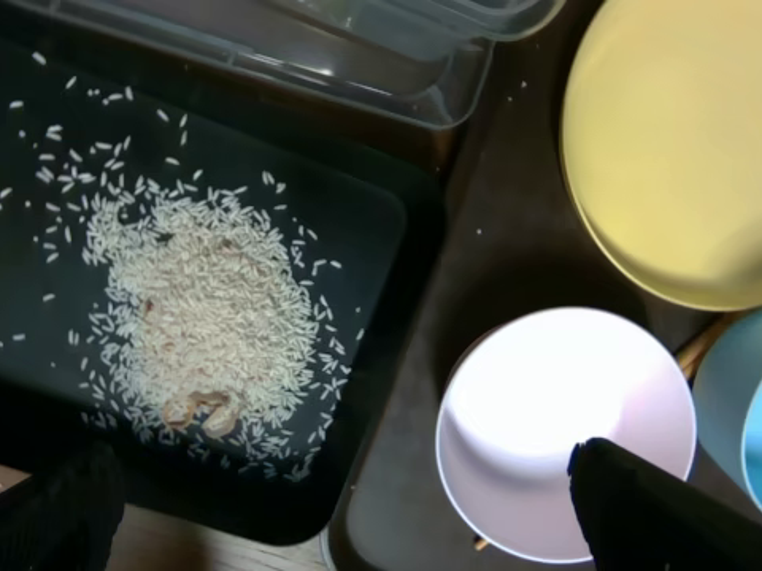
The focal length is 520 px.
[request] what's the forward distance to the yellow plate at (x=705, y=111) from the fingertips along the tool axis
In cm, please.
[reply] 21.4 cm
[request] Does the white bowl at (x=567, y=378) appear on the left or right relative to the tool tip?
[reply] right
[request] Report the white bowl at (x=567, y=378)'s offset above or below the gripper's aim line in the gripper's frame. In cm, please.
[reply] down by 9.4 cm
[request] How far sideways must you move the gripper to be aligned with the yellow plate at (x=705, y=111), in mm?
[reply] right by 192 mm
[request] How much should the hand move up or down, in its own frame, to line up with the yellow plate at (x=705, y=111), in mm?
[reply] up by 37 mm
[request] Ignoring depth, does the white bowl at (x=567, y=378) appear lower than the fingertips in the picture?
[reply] no
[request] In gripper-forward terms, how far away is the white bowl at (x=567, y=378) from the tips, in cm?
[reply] 15.7 cm
